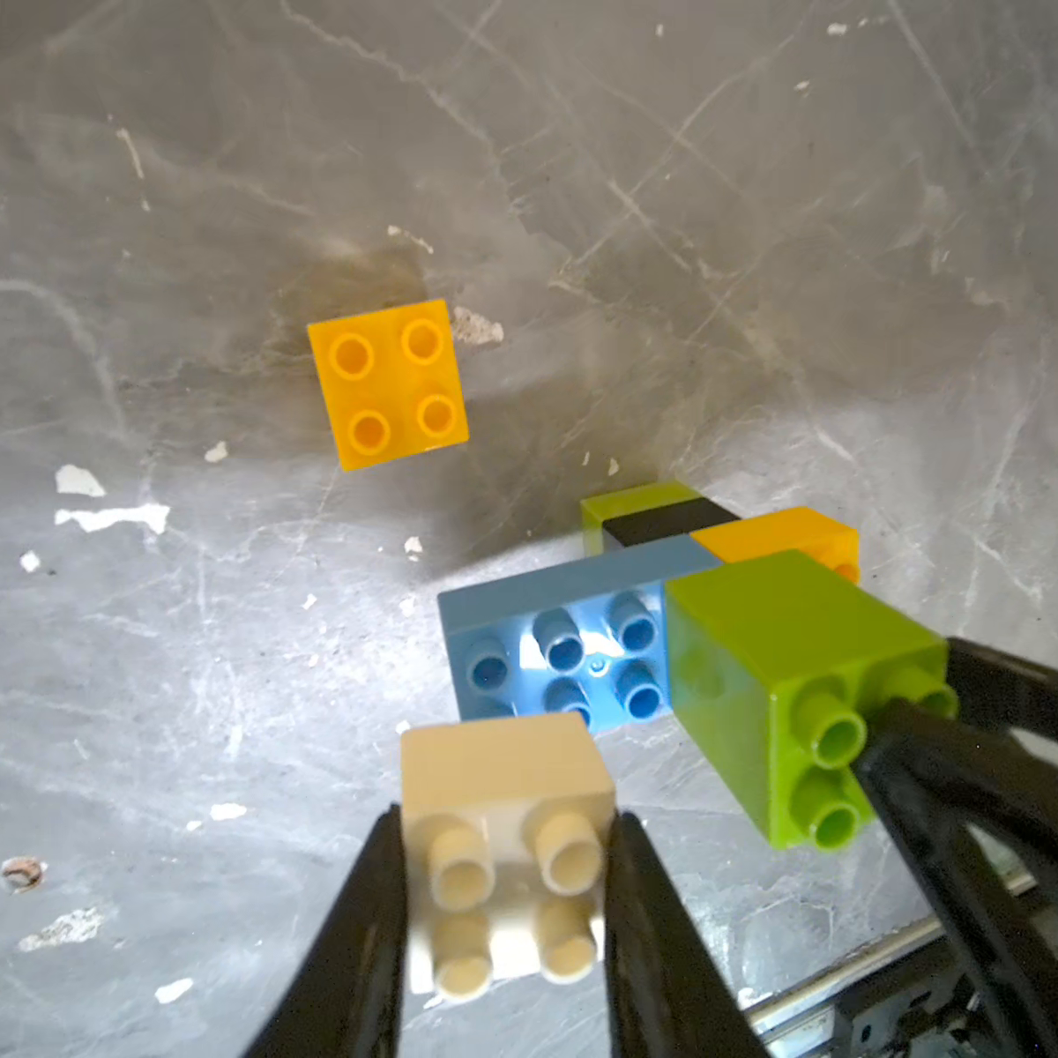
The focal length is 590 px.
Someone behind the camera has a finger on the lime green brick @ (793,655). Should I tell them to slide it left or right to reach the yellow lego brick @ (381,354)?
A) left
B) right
A) left

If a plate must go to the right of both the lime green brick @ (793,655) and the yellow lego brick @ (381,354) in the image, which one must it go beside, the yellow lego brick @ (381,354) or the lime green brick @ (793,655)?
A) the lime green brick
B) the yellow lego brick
A) the lime green brick

